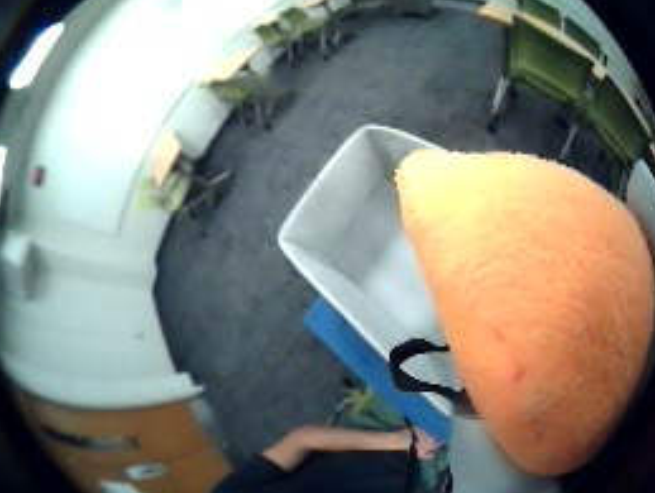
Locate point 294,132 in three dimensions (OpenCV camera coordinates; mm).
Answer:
(-291, -1079, 1643)

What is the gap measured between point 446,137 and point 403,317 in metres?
1.280

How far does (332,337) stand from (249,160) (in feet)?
6.385

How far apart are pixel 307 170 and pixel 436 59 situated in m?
1.661

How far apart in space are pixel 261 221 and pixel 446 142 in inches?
59.71

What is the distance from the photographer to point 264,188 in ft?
5.413

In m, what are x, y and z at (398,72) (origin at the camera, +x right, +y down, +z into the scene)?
(0.716, -1.545, 1.315)

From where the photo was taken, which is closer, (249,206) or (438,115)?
(438,115)

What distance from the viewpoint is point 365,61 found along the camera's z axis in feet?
4.873

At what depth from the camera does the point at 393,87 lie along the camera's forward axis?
1.313 meters

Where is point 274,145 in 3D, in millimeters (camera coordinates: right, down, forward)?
(-507, -995, 1714)

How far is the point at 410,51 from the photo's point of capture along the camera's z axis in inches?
51.01

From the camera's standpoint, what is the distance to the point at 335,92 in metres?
1.556

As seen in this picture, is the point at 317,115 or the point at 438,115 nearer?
the point at 438,115

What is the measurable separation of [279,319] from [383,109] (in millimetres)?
1799

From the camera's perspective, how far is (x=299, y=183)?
4.920 feet

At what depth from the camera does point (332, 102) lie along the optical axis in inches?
60.58

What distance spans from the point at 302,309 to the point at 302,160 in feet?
3.867

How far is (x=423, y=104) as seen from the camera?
1.186 metres

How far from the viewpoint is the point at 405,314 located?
38.8 centimetres
